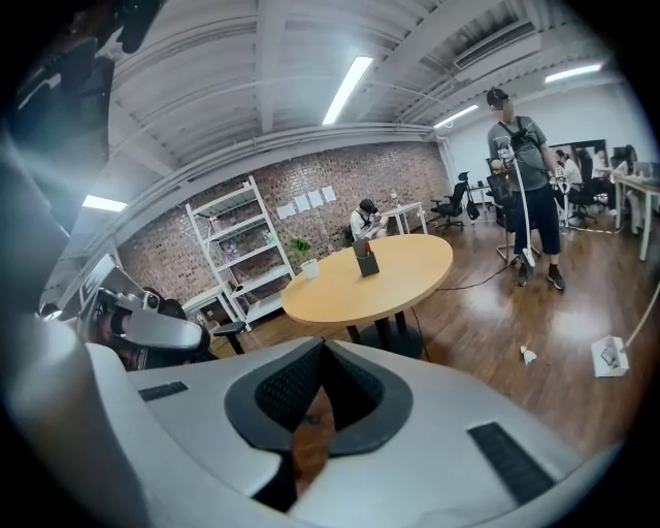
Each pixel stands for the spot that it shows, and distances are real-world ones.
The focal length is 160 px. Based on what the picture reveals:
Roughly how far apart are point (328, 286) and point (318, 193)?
7.858 feet

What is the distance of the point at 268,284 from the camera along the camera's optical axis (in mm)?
2668

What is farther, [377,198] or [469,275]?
[377,198]

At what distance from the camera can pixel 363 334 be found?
1258 millimetres

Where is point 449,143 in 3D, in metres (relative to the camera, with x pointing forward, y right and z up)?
(3.096, 3.441, 3.355)

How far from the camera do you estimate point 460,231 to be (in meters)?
2.48

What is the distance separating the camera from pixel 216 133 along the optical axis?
1619 millimetres

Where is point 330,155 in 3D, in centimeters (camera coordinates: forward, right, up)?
(269.6, 5.6, 209.2)

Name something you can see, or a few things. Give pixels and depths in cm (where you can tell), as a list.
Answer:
- person [520, 155]
- pen holder [366, 261]: 68.7 cm

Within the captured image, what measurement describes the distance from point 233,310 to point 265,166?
2.50 metres

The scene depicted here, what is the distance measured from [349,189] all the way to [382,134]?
1.79 m

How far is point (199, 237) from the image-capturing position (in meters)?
1.69

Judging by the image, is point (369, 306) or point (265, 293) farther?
point (265, 293)

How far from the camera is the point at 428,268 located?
1.771ft

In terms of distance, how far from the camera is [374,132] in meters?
2.69

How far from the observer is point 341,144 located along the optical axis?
8.930 feet

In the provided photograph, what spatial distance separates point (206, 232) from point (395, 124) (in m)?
4.31

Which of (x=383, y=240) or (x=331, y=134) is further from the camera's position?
(x=331, y=134)
